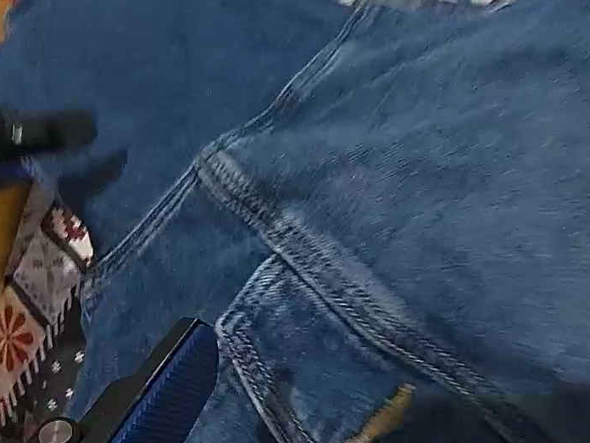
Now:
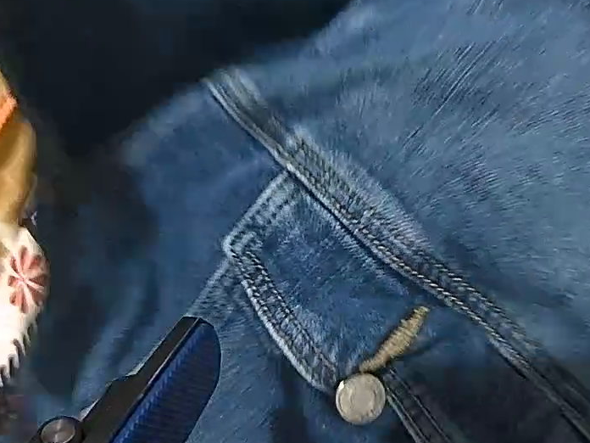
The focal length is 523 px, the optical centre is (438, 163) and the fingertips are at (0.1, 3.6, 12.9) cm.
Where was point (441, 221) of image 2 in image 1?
[424, 298]
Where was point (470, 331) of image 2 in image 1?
[458, 407]
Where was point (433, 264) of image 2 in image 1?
[418, 340]
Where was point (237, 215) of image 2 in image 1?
[228, 297]
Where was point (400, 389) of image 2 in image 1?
out of view
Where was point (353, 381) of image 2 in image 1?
out of view
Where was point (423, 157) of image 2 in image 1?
[406, 235]
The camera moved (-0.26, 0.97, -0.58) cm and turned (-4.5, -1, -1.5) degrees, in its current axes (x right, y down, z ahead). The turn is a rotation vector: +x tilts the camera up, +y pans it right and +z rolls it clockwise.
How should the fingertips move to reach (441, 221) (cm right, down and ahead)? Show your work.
Match in image 1: (424, 298)
Lens distortion: too large to triangulate
Estimated depth ≈ 16.1 cm
Right of the camera = (x − centre x) × depth / focal length = (441 − 438) × 16.1 / 523 = 0.1 cm
Down from the camera = (y − centre y) × depth / focal length = (221 − 163) × 16.1 / 523 = 1.8 cm
Offset = (right, down, depth) − fingertips = (0.1, 1.8, 16.1) − (0.1, 3.6, 12.9) = (0.0, -1.8, 3.2) cm
Between the fingers? no
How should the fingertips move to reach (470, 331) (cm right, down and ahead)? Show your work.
Match in image 1: (458, 407)
Lens distortion: too large to triangulate
Estimated depth ≈ 14.7 cm
Right of the camera ≈ 0.9 cm
Down from the camera ≈ 4.9 cm
Offset = (right, down, depth) − fingertips = (0.9, 4.9, 14.7) − (0.1, 3.6, 12.9) = (0.8, 1.3, 1.8) cm
Between the fingers? maybe
